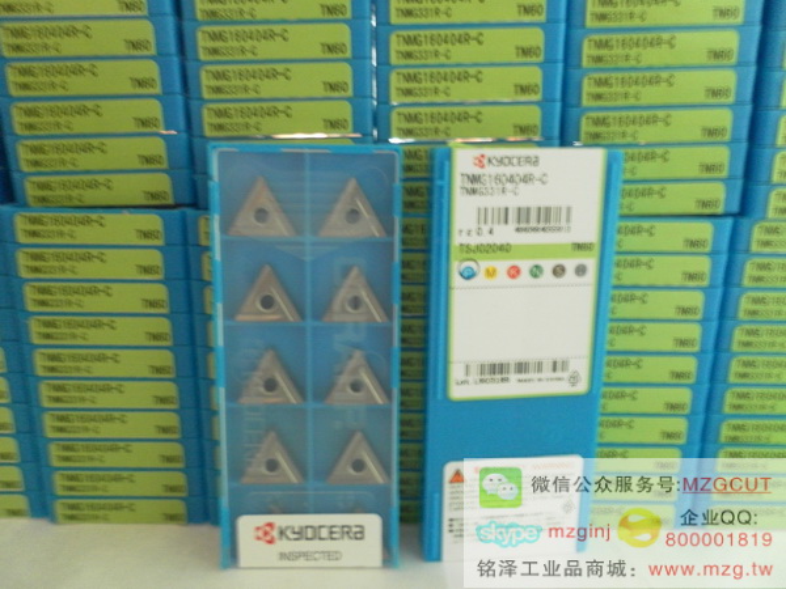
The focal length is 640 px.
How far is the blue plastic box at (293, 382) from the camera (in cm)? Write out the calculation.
Edge pixels: (304, 146), (304, 566)
Real span ≈ 10.3 cm
Span in pixels = 566 − 146 = 420 px
Distance from the camera = focal length × real span ÷ span in pixels = 640 × 10.3 ÷ 420 = 15.7 cm
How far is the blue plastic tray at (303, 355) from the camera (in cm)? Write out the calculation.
Edge pixels: (305, 144), (303, 566)
Real span ≈ 10.3 cm
Span in pixels = √((305 − 303)² + (566 − 144)²) = 422 px
Distance from the camera = focal length × real span ÷ span in pixels = 640 × 10.3 ÷ 422 = 15.6 cm
